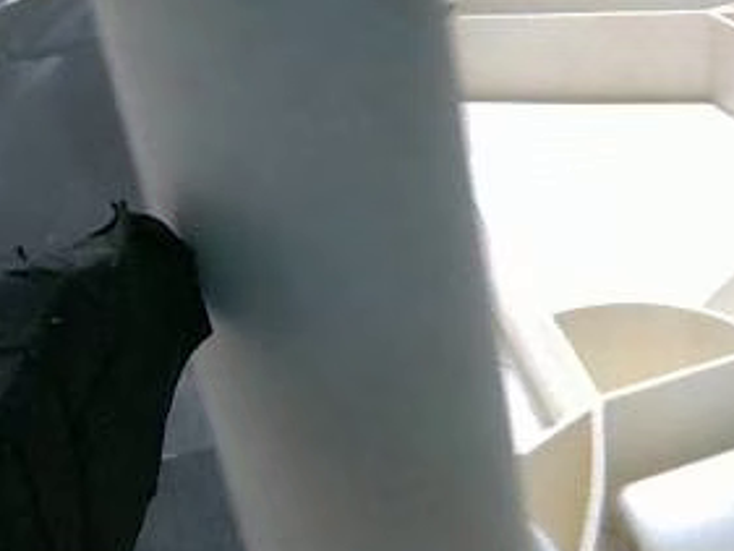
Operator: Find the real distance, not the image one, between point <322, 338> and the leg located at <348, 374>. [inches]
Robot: around 0.2 inches
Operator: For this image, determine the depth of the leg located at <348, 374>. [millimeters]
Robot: around 109 millimeters
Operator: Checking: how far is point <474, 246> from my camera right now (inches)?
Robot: around 4.4 inches
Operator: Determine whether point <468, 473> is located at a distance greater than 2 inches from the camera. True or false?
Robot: true
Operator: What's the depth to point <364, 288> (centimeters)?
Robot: around 10.4 centimeters
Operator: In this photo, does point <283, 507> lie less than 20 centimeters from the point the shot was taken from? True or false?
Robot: true
